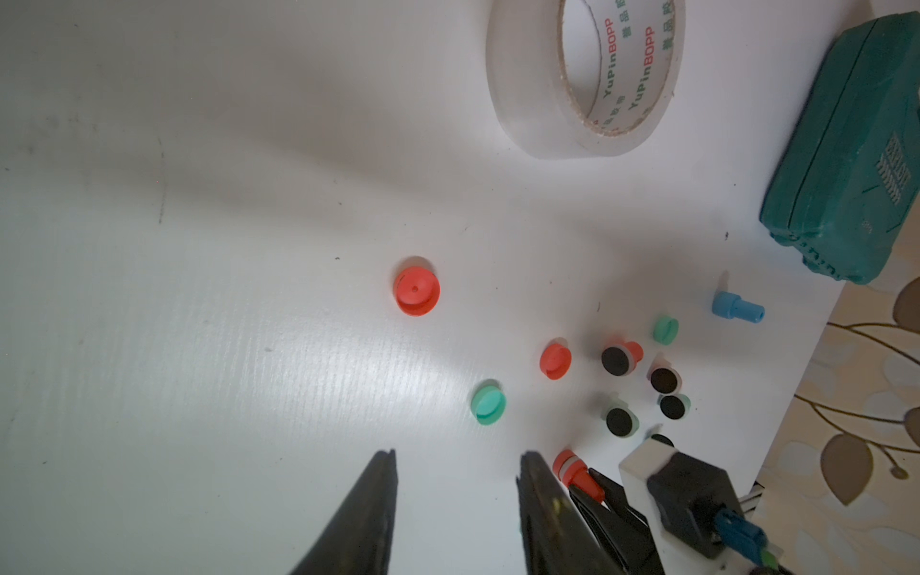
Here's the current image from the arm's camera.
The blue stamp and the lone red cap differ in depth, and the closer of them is the lone red cap.
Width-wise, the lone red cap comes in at 1.1 inches.
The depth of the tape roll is 7.9 inches.
